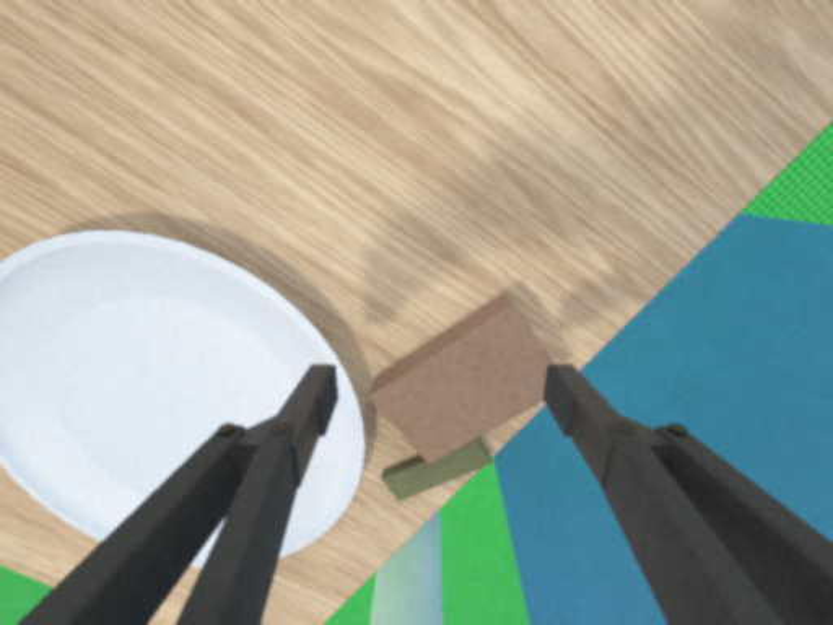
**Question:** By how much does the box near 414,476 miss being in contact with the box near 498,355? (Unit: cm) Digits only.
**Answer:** 0.6

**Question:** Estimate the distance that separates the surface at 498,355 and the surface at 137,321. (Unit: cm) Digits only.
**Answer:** 18.1

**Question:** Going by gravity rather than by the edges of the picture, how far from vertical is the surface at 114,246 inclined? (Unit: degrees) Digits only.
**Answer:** 57

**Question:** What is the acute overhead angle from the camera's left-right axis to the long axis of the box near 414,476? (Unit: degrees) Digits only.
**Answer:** 30

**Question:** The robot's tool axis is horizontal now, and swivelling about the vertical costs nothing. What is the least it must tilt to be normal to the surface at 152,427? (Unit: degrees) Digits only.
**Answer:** 90

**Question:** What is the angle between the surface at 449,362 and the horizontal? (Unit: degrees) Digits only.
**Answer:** 0

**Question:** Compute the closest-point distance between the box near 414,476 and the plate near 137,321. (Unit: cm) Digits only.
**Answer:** 1.5

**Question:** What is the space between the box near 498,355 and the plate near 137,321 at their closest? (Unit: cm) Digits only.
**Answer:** 0.7

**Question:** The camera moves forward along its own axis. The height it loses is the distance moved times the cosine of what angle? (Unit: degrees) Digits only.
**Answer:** 21

